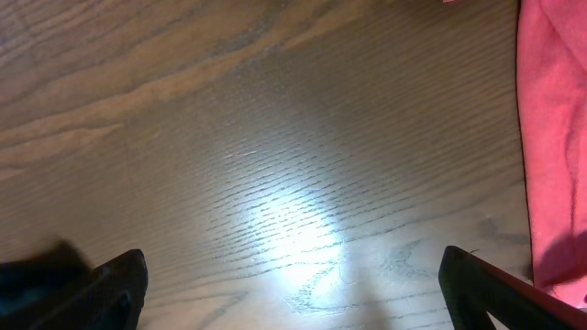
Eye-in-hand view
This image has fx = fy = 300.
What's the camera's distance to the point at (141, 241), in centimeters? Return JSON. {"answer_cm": 27.0}
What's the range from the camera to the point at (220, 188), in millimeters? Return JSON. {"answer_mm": 247}
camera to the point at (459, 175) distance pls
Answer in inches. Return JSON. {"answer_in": 8.9}
